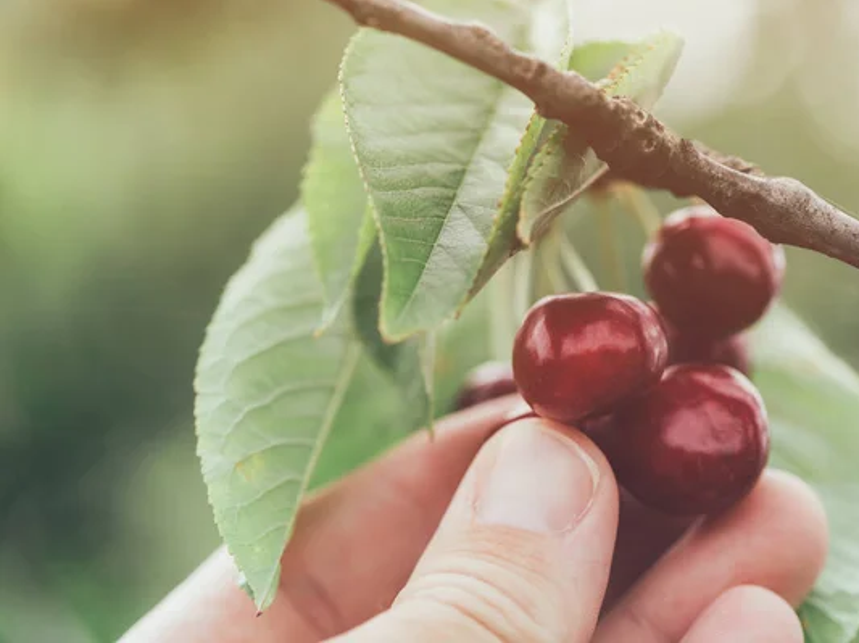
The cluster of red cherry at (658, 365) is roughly 3.5 cm across.
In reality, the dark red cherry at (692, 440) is 2.2 cm wide.
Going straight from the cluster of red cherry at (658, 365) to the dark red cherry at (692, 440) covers 1.1 cm.
